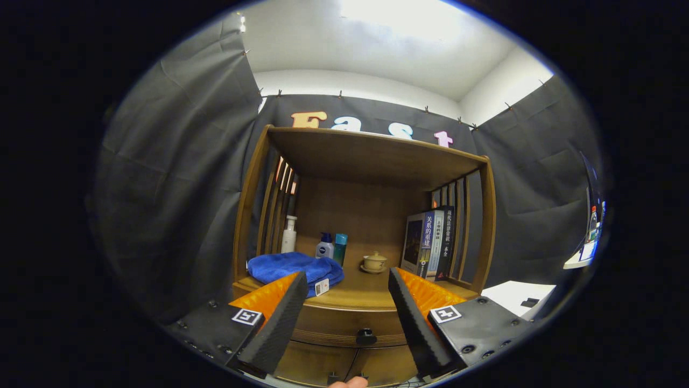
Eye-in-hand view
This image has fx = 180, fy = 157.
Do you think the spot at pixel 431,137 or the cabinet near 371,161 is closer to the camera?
The cabinet near 371,161.
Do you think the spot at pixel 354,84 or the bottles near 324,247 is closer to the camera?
The bottles near 324,247.
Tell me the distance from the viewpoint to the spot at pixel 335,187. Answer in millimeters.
Approximately 781mm.
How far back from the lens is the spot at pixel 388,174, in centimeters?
The spot at pixel 388,174 sits about 66.4cm away.
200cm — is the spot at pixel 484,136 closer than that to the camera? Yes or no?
yes
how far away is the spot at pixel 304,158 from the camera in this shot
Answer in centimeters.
Approximately 60.4cm.
